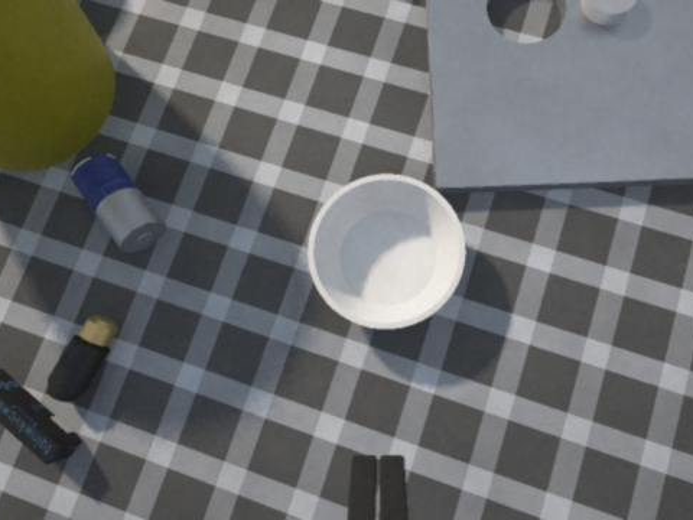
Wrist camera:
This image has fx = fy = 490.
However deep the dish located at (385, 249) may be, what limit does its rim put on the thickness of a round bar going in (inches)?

roughly 2.9 in

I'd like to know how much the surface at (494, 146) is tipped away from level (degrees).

roughly 0°

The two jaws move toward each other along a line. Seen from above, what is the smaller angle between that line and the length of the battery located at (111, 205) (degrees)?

roughly 50°

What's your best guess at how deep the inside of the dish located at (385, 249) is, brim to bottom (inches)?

roughly 0.9 in

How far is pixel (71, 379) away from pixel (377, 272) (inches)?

roughly 6.5 in

